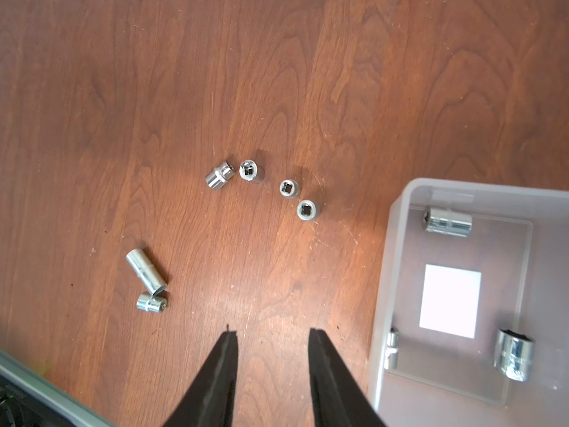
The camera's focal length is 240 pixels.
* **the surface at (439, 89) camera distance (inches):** 7.5
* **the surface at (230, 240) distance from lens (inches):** 8.9
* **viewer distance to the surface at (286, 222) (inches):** 8.5
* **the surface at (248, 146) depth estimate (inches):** 8.7
